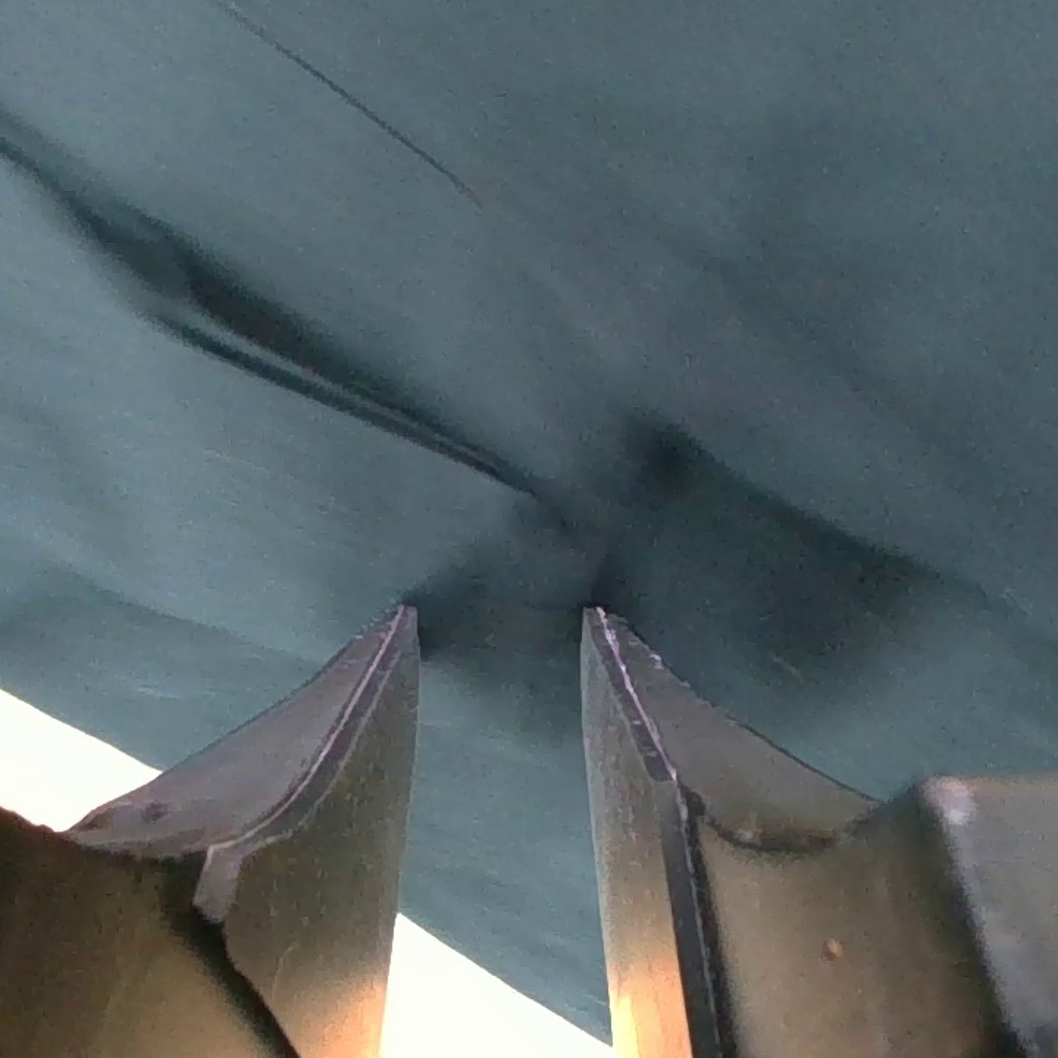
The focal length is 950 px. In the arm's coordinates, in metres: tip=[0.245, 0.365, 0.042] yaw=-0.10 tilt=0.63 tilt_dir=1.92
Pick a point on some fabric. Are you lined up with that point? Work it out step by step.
Fabric: at (886, 318)
Where the gripper would land if it went straight down: (508, 617)
Gap right in the picture ≈ 0.052 m
Gap up in the picture ≈ 0.049 m
Picture right, in the arm's axes = (cos(yaw), sin(yaw)) = (cos(-0.10), sin(-0.10)) = (0.995, -0.100)
Picture up, in the arm's axes = (-sin(yaw), cos(yaw)) = (0.100, 0.995)
Move = gap right × picture right + gap up × picture up = 0.052 × (0.995, -0.100) + 0.049 × (0.100, 0.995) = (0.057, 0.044) m
New position = tip + move = (0.245, 0.365) + (0.057, 0.044) = (0.302, 0.409) m
Length of the move = √(0.057² + 0.044²) = 0.072 m
Lined up (within 0.02 m)? 0.072 ≥ 0.02, so no
